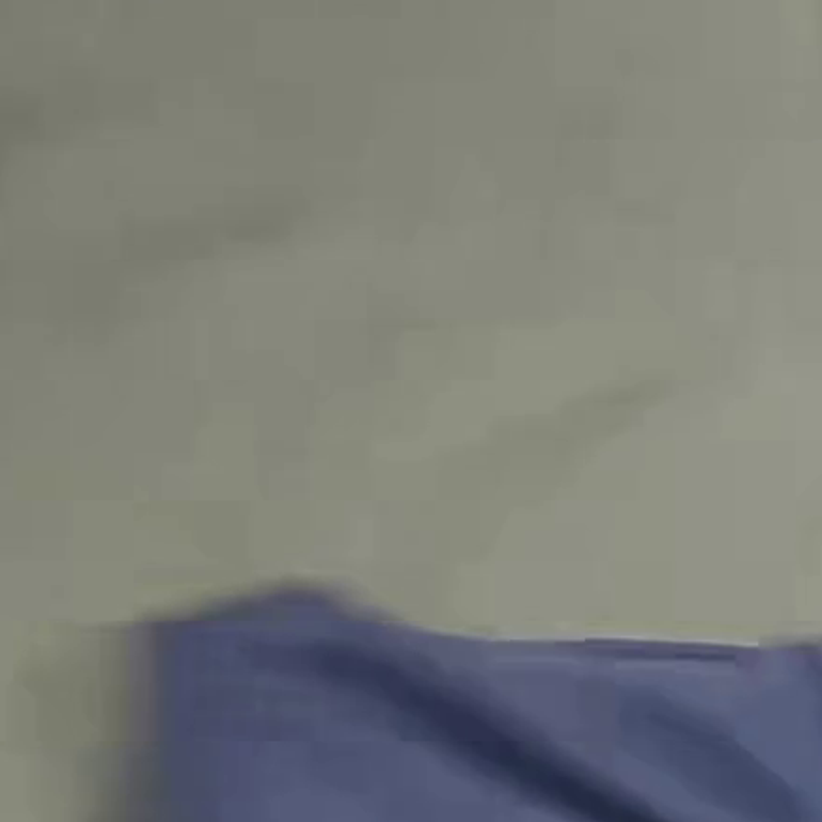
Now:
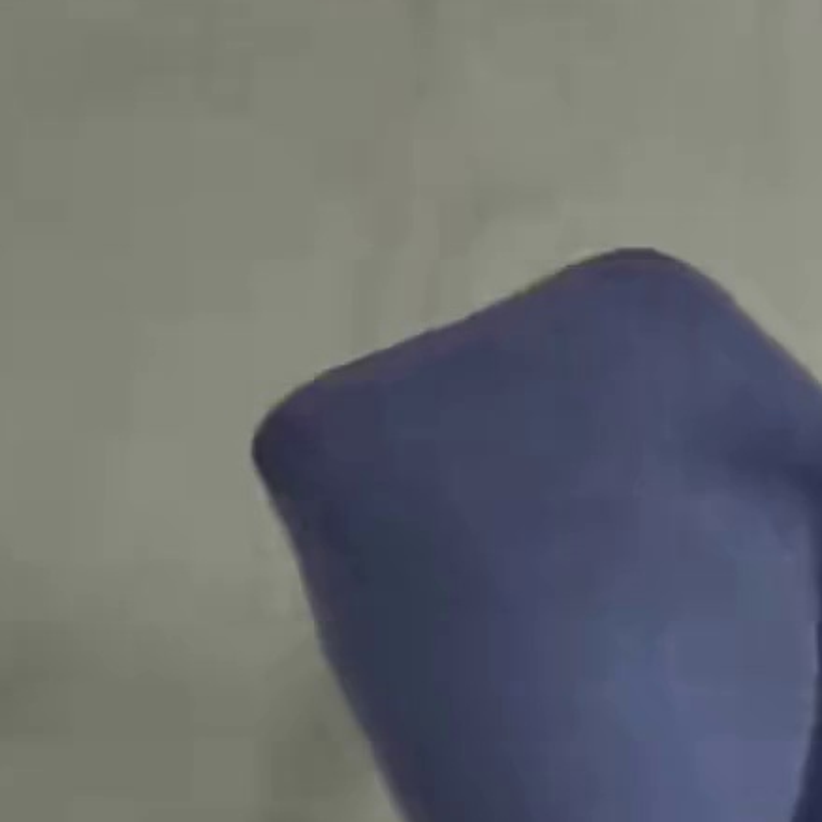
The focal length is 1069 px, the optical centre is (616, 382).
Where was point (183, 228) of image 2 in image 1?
out of view
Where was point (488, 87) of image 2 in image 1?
out of view
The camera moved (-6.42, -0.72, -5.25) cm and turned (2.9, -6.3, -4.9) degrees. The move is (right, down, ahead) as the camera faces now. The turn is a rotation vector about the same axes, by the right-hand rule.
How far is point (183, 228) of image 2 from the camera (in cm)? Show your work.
In image 1: out of view, so can't triangulate
Estimated depth ≈ 23.2 cm
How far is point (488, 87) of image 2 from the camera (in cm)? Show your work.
In image 1: out of view, so can't triangulate
Estimated depth ≈ 31.3 cm
